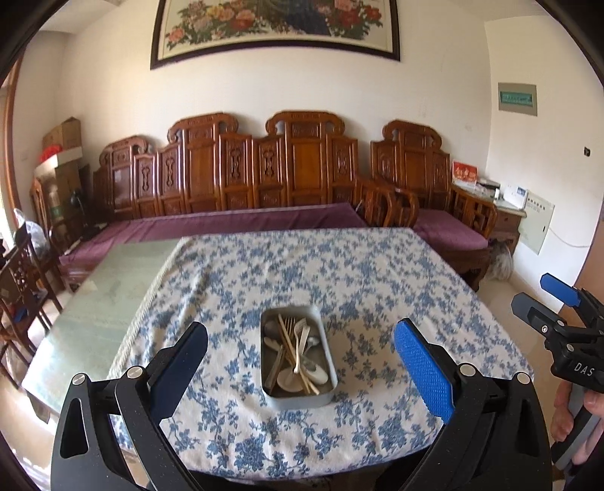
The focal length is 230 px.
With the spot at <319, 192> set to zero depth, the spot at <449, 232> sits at -33.5 cm.
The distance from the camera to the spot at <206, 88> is 117.4 cm.
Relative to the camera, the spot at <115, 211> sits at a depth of 137.5 cm.
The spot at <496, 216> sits 105.3 cm from the camera.
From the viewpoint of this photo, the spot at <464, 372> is 6.4 cm away.
